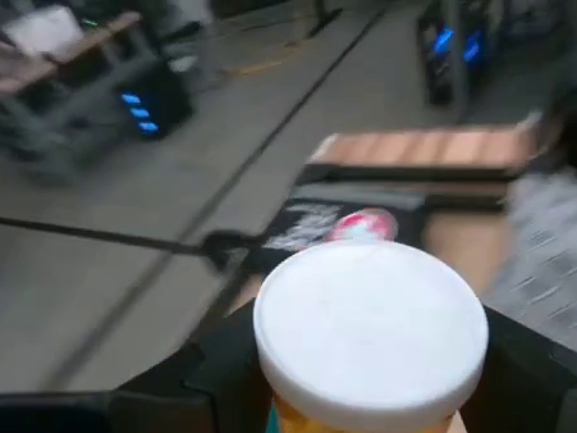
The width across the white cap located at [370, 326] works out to 1.7 in.
